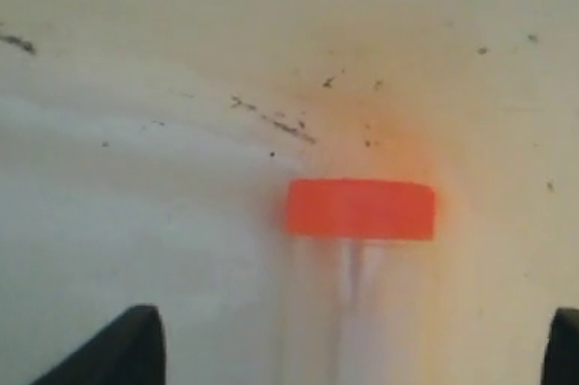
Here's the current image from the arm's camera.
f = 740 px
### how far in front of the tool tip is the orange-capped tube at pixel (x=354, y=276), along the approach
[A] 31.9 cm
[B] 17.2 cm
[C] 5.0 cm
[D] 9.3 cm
[C] 5.0 cm

